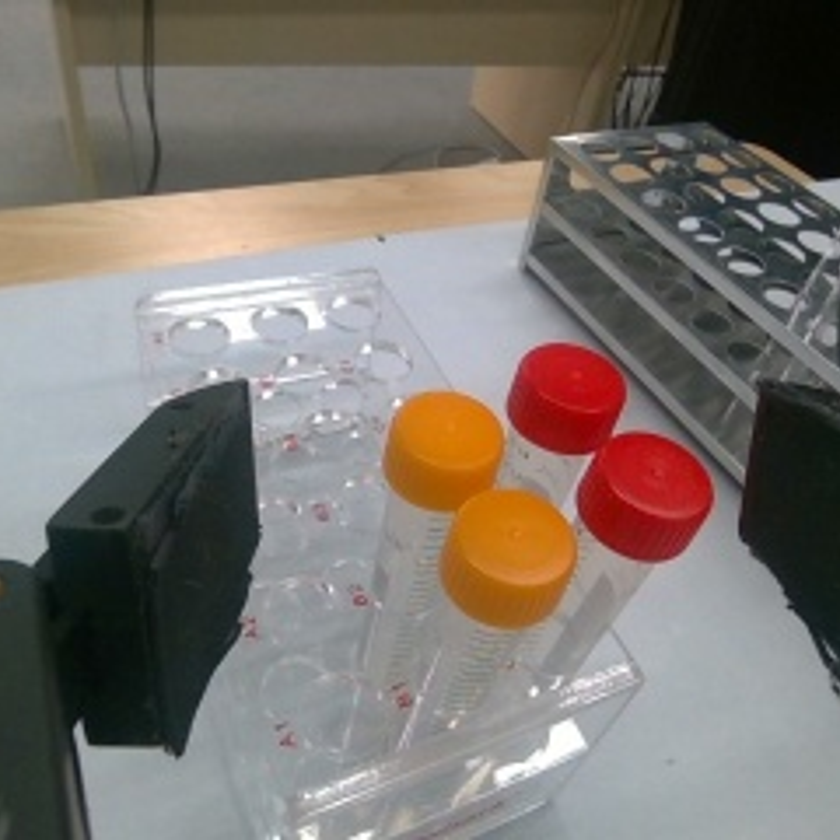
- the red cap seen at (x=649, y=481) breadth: 1.9 centimetres.
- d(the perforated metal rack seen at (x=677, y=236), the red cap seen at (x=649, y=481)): 20.7 centimetres.
